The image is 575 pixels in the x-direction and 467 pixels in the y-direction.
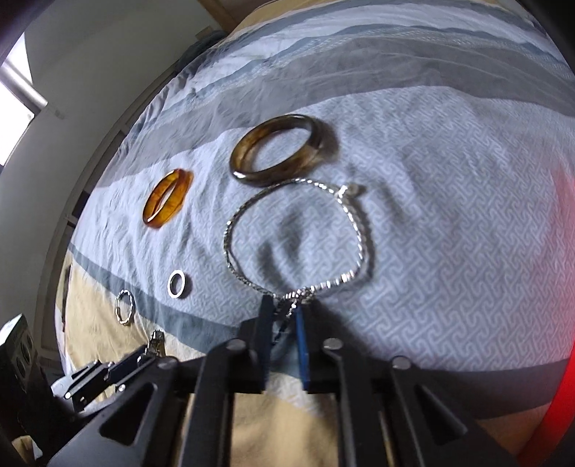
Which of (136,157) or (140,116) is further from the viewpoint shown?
(140,116)

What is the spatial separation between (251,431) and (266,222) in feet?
0.40

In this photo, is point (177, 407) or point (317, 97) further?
point (317, 97)

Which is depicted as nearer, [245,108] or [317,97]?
[317,97]

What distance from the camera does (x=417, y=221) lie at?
0.307ft

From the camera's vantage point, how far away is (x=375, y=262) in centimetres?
9.5

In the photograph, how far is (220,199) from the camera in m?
0.17

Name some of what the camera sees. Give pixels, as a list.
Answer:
- silver chain necklace (298, 230)
- window (14, 92)

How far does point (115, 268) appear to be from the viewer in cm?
22.7

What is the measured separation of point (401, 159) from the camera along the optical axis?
11.1cm

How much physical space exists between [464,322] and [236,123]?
258 millimetres

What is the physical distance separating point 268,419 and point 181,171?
237mm

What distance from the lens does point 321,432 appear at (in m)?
0.07

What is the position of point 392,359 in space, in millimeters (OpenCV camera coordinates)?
(41, 47, 69)

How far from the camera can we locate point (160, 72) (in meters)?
1.16

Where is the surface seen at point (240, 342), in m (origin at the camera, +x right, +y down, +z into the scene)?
(-0.018, 0.042, 0.077)

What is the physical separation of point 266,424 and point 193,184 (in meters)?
0.20

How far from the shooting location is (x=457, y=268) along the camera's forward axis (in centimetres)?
7.6
